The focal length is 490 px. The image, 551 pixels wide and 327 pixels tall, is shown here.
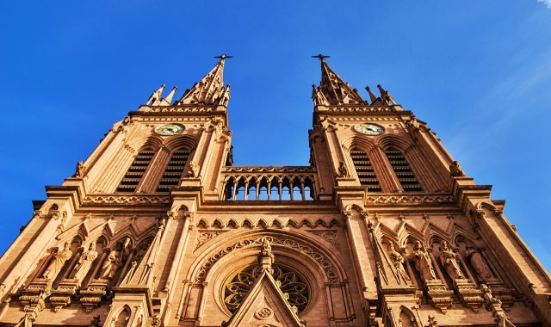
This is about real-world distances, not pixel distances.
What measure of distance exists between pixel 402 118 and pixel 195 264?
17944 millimetres

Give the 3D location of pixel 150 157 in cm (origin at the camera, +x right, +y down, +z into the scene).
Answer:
(-694, -31, 2694)

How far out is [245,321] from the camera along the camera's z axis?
13672 mm

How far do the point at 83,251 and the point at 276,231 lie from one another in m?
7.36

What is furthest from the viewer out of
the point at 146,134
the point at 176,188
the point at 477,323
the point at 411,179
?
the point at 146,134

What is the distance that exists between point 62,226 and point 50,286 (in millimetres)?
3898

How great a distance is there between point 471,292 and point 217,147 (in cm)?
1570

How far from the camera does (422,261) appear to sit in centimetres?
1741

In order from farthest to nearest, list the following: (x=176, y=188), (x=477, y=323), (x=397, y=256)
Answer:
(x=176, y=188) → (x=397, y=256) → (x=477, y=323)

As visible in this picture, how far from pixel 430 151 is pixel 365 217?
26.2 feet

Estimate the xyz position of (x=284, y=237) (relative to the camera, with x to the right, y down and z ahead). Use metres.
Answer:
(0.36, 2.92, 19.31)

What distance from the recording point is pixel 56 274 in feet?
56.1

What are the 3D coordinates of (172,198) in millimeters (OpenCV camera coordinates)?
(-4326, 1466, 20438)

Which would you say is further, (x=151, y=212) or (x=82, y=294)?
(x=151, y=212)

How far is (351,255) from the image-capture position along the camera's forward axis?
1758cm

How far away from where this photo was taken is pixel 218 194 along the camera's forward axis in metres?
21.9

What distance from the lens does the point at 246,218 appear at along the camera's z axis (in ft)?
66.4

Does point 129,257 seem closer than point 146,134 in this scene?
Yes

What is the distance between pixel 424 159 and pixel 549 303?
1190cm

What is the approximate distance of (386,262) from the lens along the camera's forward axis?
48.0ft

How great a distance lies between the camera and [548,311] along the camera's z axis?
14297 mm

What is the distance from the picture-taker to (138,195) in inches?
869

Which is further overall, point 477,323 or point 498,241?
point 498,241
